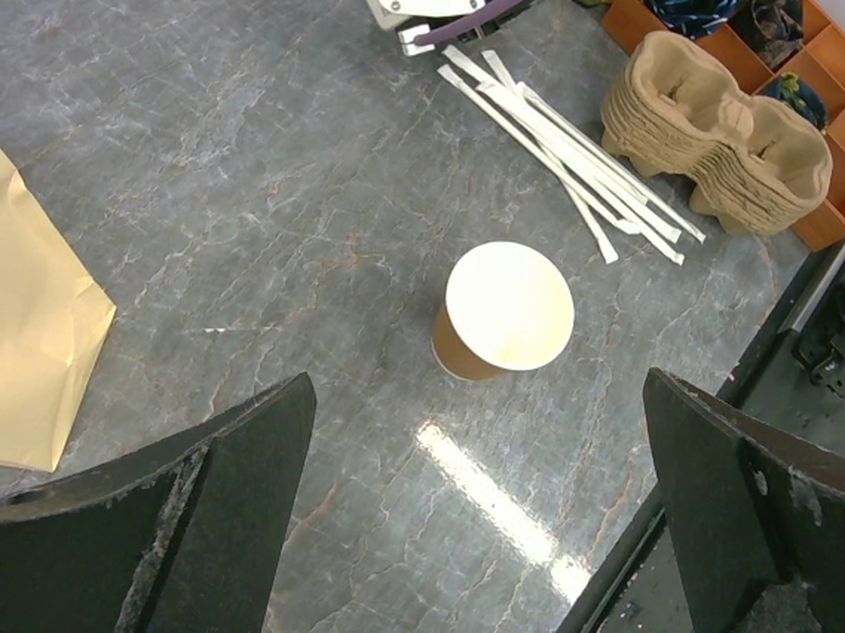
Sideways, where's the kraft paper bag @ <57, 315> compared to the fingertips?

left: 224 millimeters

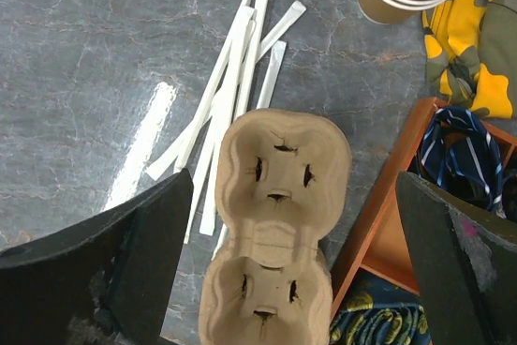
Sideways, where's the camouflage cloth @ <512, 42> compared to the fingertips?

right: 217 millimeters

